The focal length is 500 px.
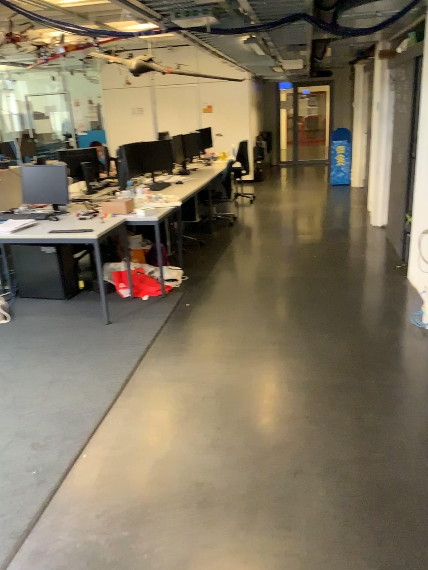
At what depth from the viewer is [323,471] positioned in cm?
223

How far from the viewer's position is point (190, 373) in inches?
123

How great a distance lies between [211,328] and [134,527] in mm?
1854

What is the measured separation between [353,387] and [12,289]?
3.16 m

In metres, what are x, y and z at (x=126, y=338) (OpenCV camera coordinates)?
(-0.64, 0.39, 3.65)

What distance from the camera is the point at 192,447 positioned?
2.44 m

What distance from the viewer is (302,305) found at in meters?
4.04

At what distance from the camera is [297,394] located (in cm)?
282

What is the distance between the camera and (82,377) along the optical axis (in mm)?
3121

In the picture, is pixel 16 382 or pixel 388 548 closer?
pixel 388 548

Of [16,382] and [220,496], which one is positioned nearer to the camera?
[220,496]

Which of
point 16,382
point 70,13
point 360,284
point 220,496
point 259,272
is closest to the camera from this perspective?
point 220,496

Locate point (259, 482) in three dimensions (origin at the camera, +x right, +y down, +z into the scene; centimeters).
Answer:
(20, 86, 219)

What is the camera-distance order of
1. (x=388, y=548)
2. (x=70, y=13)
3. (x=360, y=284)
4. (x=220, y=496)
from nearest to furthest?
(x=388, y=548) → (x=220, y=496) → (x=70, y=13) → (x=360, y=284)

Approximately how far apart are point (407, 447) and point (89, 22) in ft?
12.9

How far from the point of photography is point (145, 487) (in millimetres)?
2202

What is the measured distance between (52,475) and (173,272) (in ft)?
8.75

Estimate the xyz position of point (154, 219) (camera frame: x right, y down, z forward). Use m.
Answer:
(-0.51, -0.57, 4.30)

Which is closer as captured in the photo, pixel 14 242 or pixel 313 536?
pixel 313 536

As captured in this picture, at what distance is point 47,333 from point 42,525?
6.37ft

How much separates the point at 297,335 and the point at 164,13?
2330 mm

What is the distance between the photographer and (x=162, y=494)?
7.08ft

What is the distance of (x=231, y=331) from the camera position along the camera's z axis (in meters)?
3.66
